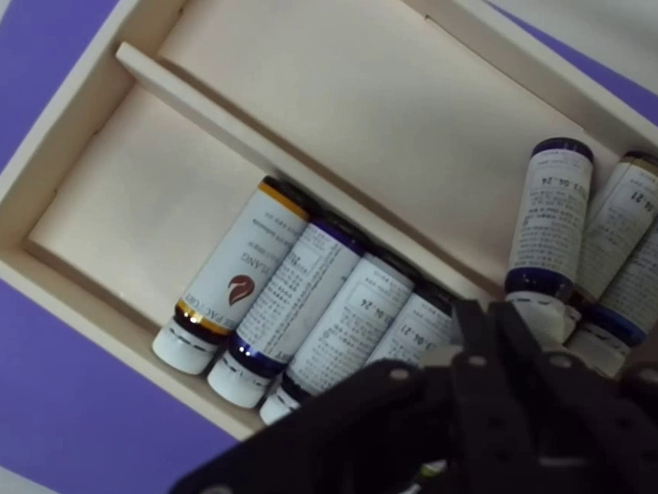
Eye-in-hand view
Operator: Along its longest axis, how long is the white cap at pixel (183, 351)? (in centimetres)
Robot: 2.1 cm
Operator: Grasp planning: width of the white cap at pixel (183, 351)? (in centimetres)
Robot: 1.4 cm
